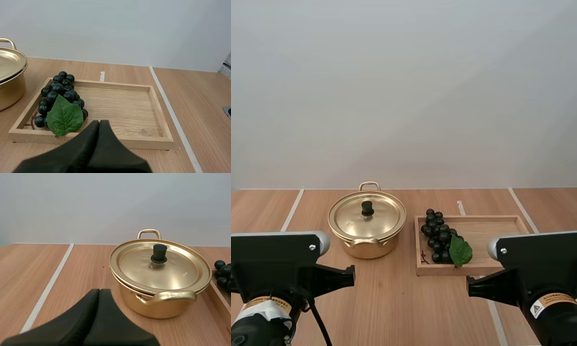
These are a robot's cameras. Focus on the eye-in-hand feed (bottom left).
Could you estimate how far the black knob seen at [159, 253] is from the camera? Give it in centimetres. Maybe 26.6 cm.
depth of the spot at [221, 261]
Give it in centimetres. Depth: 33.5 cm.
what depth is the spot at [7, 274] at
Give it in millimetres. It's roughly 377 mm from the lens.
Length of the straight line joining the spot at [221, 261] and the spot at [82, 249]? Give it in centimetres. Straight line: 34.9 cm.
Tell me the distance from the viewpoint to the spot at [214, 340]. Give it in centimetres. Close to 23.7 cm.
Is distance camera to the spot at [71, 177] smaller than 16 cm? No
